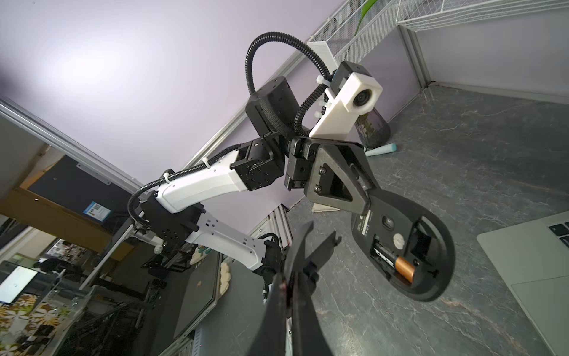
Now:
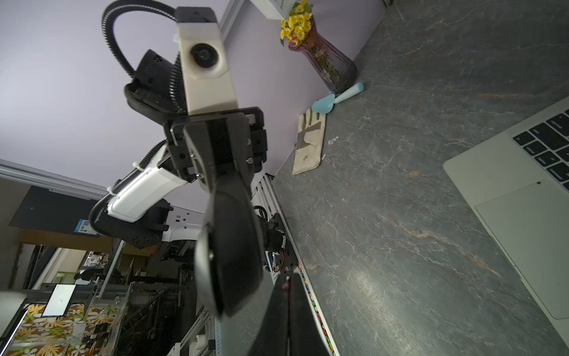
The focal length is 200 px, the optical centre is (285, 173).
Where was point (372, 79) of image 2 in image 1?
[405, 144]
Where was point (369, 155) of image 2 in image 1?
hidden
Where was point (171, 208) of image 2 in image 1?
[203, 211]
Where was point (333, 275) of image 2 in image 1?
[347, 325]
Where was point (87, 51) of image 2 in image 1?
[166, 58]
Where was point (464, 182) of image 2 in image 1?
[498, 258]
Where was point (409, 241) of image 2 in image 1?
[436, 306]
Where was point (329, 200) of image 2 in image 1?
[350, 246]
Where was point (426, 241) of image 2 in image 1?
[455, 310]
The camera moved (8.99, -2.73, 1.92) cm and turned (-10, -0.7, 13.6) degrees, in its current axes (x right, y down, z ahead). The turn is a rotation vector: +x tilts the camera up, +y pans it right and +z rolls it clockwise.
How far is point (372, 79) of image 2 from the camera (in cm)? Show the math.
In image 1: (405, 144)
Lens distortion: small, but non-square pixels can throw off triangulation
Depth by eye ≈ 56.5 cm
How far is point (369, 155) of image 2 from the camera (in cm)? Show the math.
In image 1: hidden, so can't triangulate
Depth by eye ≈ 49.3 cm
